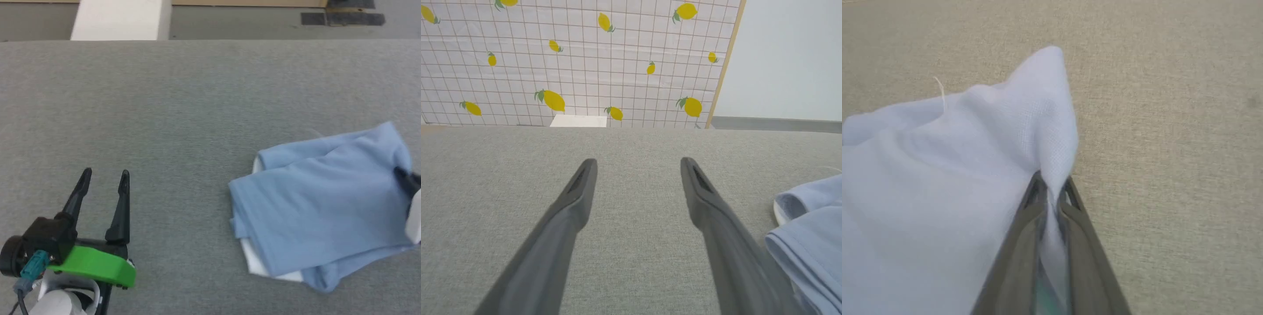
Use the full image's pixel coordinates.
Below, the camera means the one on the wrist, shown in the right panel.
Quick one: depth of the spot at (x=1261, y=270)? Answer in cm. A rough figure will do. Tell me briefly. Along the camera's viewing axis, the spot at (x=1261, y=270) is 15 cm out.
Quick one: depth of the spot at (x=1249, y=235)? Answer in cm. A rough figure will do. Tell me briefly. Along the camera's viewing axis, the spot at (x=1249, y=235) is 16 cm out.
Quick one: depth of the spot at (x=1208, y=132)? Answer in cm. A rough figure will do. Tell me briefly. Along the camera's viewing axis, the spot at (x=1208, y=132) is 18 cm out.
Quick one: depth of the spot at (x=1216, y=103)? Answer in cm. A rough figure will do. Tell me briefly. Along the camera's viewing axis, the spot at (x=1216, y=103) is 19 cm out.
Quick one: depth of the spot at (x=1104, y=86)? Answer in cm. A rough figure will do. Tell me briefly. Along the camera's viewing axis, the spot at (x=1104, y=86) is 21 cm out.
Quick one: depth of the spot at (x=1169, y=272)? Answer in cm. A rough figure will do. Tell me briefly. Along the camera's viewing axis, the spot at (x=1169, y=272) is 15 cm out.
